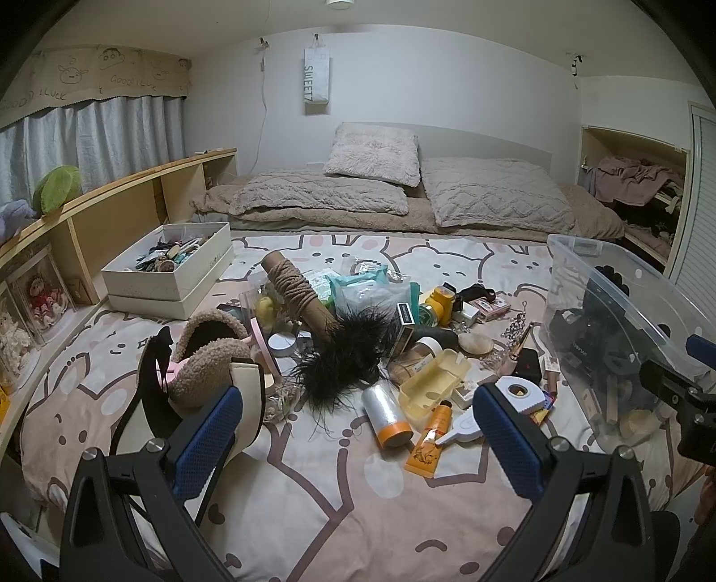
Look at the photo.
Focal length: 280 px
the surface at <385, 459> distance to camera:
29cm
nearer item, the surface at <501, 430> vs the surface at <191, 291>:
the surface at <501, 430>
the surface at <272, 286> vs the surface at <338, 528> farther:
the surface at <272, 286>
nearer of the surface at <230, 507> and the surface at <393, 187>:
the surface at <230, 507>
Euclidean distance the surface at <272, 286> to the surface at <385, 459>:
33cm
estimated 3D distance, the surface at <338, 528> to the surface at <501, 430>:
24cm
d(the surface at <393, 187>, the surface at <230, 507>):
109cm
